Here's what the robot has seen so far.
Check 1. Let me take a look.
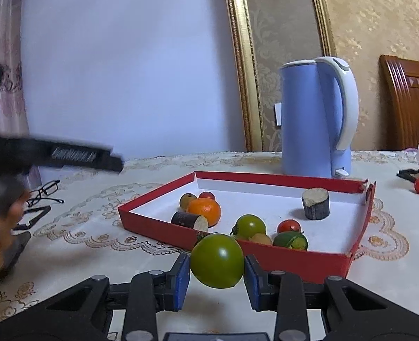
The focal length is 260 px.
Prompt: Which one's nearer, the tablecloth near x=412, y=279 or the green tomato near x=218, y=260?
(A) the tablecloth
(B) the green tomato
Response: (B)

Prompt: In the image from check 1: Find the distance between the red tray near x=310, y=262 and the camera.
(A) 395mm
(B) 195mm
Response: (B)

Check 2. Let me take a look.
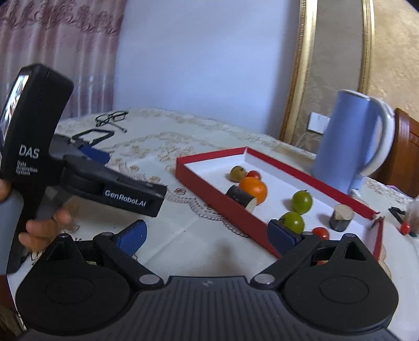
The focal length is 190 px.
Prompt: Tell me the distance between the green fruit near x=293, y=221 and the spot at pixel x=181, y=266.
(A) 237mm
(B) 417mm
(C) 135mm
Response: (C)

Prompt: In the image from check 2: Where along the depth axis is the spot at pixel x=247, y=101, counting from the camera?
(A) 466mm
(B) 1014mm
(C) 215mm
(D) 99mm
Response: (B)

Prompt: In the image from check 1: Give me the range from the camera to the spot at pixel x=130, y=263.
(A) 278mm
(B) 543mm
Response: (A)

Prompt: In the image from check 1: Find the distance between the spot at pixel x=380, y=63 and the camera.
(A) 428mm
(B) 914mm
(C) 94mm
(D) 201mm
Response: (B)

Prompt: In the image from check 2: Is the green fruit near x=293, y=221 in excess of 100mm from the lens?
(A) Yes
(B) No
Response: (A)

